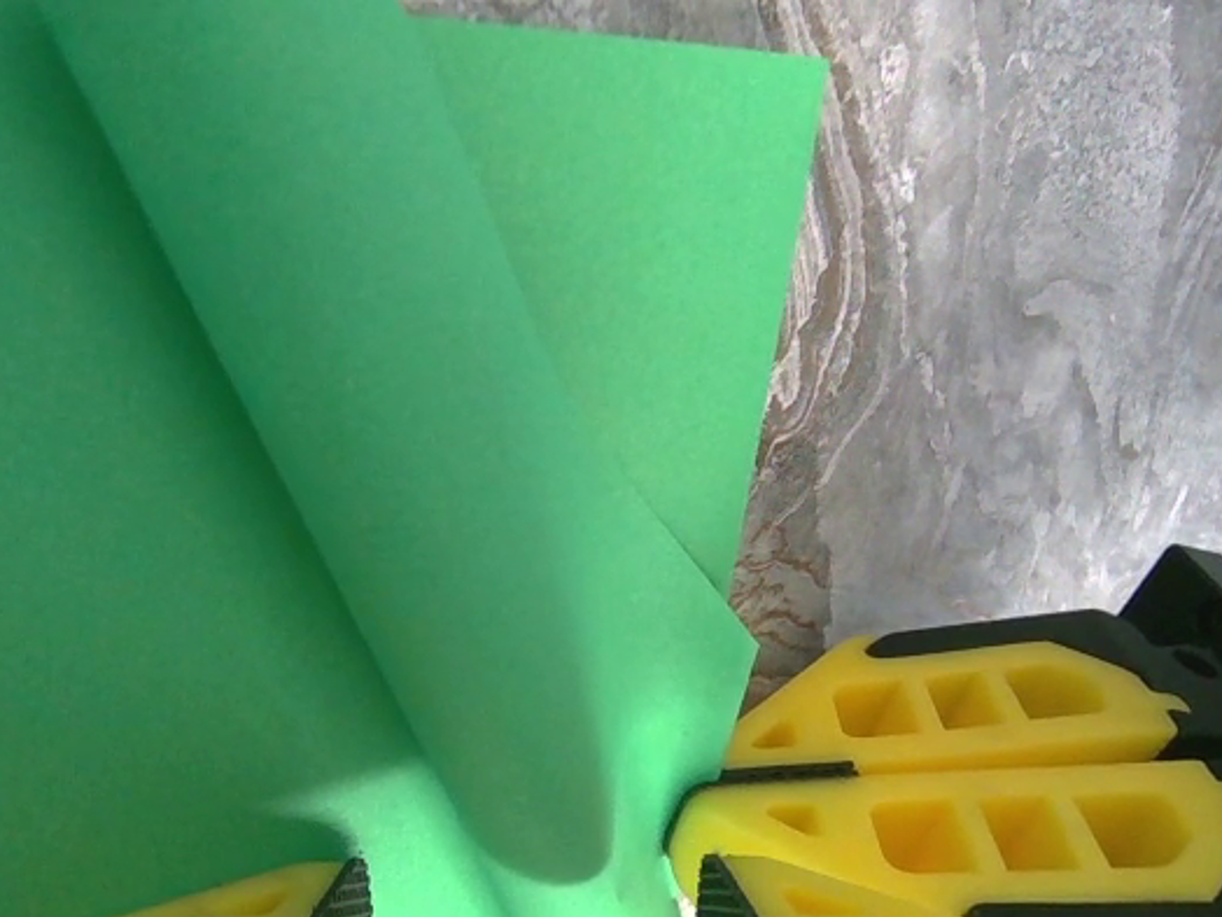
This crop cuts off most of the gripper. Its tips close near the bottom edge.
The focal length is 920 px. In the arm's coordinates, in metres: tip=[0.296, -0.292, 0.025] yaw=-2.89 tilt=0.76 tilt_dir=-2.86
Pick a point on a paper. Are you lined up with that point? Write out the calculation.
Paper: pixel (110, 514)
Where the gripper would land if lowered straight down: (486, 870)
Error right in the picture ≈ -0.029 m
Error up in the picture ≈ 0.048 m
Picture right, in the arm's axes = (cos(yaw), sin(yaw)) = (cos(-2.89), sin(-2.89)) = (-0.969, -0.249)
Picture up, in the arm's axes = (-sin(yaw), cos(yaw)) = (0.249, -0.969)
Move = error right * picture right + error up * picture up = -0.029 * (-0.969, -0.249) + 0.048 * (0.249, -0.969) = (0.040, -0.039) m
Goal = tip + move = (0.296, -0.292) + (0.040, -0.039) = (0.336, -0.331) m
Distance to move = sqrt(0.040^2 + (-0.039)^2) = 0.056 m
Lined up (within 0.02 m)? 0.056 >= 0.02, so no
